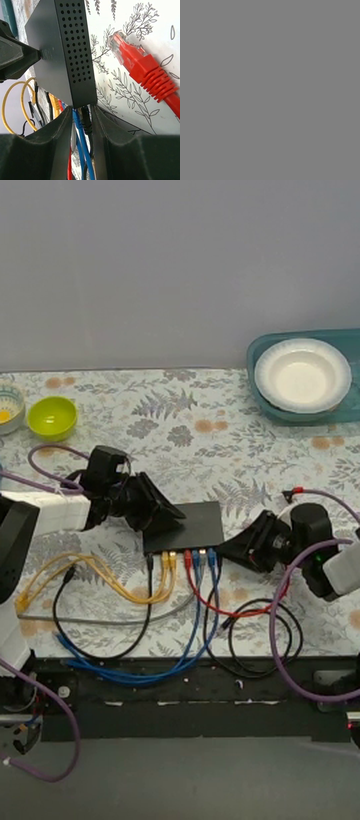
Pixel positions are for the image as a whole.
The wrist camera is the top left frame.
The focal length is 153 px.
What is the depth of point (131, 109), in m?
0.104
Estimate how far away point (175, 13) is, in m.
0.065
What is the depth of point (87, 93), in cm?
13.6
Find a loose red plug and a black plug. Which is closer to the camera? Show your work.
Loose red plug: at (141, 68), depth ≈ 7.3 cm
Black plug: at (87, 123), depth ≈ 15.3 cm
Compare the depths: 7.3 < 15.3
Closer: loose red plug
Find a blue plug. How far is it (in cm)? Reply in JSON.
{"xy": [76, 123], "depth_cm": 16.6}
